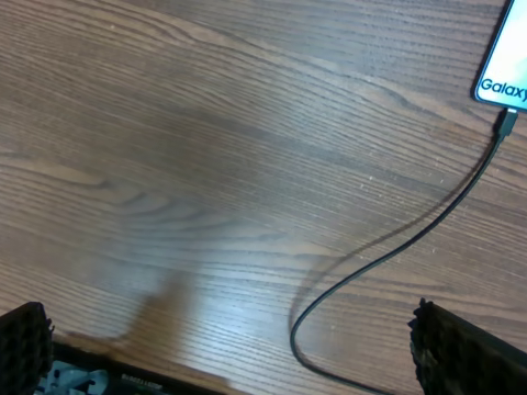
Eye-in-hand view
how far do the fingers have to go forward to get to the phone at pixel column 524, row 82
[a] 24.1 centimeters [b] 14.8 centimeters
a
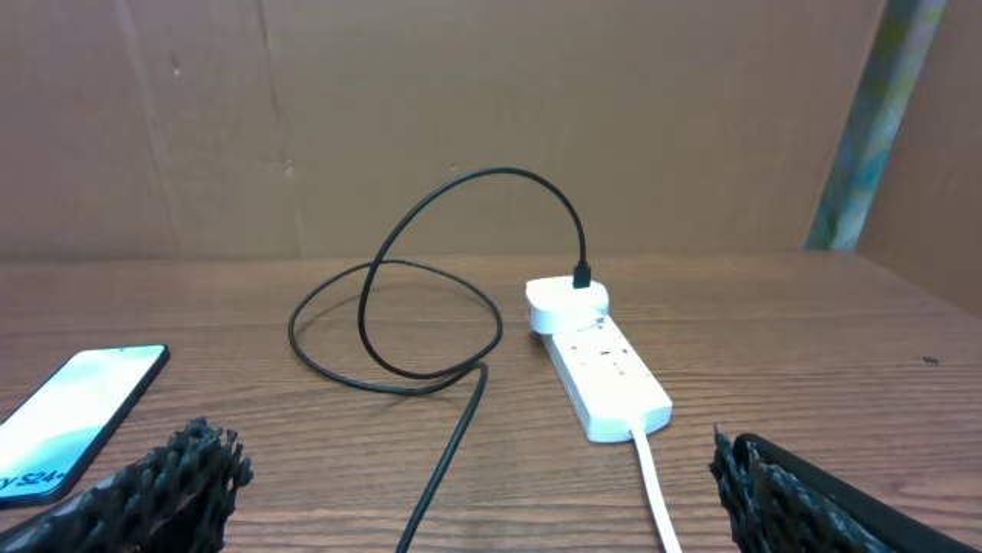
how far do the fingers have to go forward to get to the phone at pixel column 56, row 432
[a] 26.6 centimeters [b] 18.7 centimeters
b
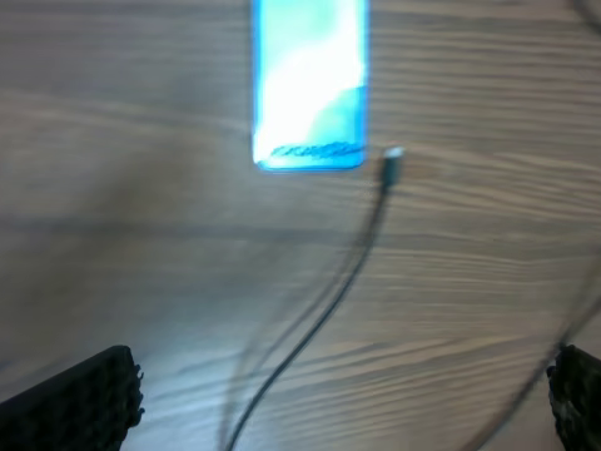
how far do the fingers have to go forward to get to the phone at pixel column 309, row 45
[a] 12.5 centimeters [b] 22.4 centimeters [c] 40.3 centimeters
b
